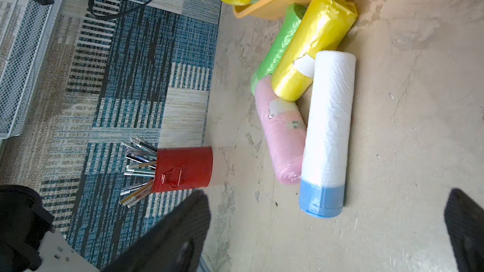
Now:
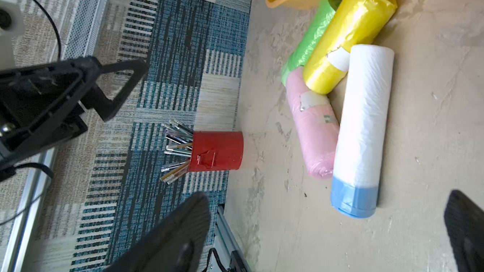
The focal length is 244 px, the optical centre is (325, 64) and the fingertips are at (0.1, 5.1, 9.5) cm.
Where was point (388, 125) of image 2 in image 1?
[352, 127]
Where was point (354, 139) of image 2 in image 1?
[321, 141]
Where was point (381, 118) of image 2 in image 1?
[345, 119]
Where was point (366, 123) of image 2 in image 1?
[331, 125]
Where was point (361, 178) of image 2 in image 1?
[328, 178]
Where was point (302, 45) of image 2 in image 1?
[270, 53]
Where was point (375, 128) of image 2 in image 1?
[339, 129]
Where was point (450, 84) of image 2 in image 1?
[404, 84]
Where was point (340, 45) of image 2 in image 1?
[306, 52]
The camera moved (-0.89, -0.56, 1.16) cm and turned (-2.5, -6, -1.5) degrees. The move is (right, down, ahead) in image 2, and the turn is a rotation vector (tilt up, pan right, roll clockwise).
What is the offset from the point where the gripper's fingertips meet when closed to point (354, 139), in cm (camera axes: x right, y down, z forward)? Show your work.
In image 1: (321, 141)
Lens distortion: small
Without the rotation = (321, 141) rotated by (2.5, 6, 1.5) degrees = (345, 130)
Disparity in x = 345 - 354 = -9 px, too small to triangulate
Depth ≈ 22.4 cm
Right of the camera ≈ 2.7 cm
Down from the camera ≈ 6.4 cm
From the fingertips = (right, down, depth) - fingertips = (2.7, 6.4, 22.4) - (0.1, 5.1, 9.5) = (2.6, 1.3, 12.9) cm
Between the fingers? no
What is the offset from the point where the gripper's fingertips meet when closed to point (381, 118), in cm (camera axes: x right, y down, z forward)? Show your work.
In image 1: (345, 119)
Lens distortion: small
Without the rotation = (345, 119) rotated by (2.5, 6, 1.5) degrees = (369, 109)
Disparity in x = 369 - 381 = -12 px
Pixels from centre = 369 - 325 = 44 px
Depth = (focal length * move right - pixels from centre * move ahead) / disparity = (244 * (-0.89) - 44 * 1.16) / (-12) = (-217.16 - 51.04) / (-12) = -268.2 / (-12) = 22.3 cm
Right of the camera ≈ 5.1 cm
Down from the camera ≈ 4.6 cm
From the fingertips = (right, down, depth) - fingertips = (5.1, 4.6, 22.3) - (0.1, 5.1, 9.5) = (5.0, -0.5, 12.8) cm
Between the fingers? no
